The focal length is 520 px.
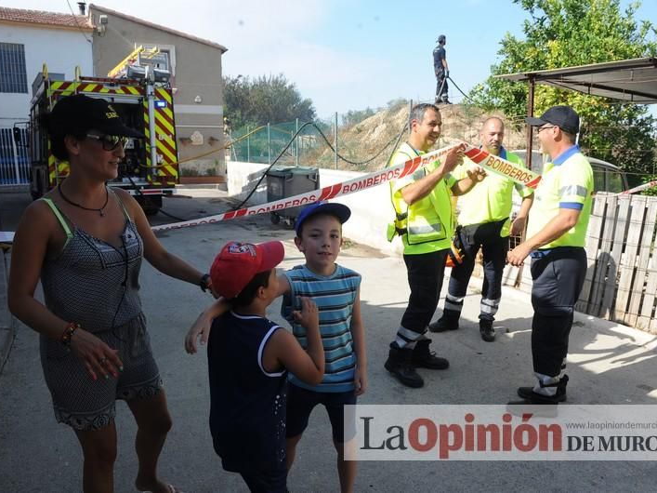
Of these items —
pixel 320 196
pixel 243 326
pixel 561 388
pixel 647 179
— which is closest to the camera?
pixel 243 326

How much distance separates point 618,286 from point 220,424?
4.53 meters

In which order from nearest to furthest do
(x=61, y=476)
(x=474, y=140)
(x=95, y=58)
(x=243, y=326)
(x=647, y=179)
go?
(x=243, y=326) < (x=61, y=476) < (x=647, y=179) < (x=474, y=140) < (x=95, y=58)

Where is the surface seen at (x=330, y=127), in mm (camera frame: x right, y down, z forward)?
(50, -3151, 13883)

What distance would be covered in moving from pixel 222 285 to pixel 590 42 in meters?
13.3

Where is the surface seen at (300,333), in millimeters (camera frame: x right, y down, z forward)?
(-121, 378, 2274)

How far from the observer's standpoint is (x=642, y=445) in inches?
120

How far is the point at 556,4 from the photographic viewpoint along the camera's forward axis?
44.0 feet

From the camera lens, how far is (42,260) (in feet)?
6.12

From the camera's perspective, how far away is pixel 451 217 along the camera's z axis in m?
3.84

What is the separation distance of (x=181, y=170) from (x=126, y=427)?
2180cm

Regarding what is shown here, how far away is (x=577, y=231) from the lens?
323cm

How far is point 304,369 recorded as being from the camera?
178 cm

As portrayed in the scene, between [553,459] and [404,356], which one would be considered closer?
[553,459]

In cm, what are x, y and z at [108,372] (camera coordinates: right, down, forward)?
(-80, 45, 189)

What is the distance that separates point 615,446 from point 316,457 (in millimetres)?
1738

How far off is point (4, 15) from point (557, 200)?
26483mm

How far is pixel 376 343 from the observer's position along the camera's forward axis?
464 cm

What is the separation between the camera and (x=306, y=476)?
274cm

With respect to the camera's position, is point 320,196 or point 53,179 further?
point 53,179

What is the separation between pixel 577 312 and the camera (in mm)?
5334

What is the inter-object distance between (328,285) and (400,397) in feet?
5.57

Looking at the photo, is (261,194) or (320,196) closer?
(320,196)
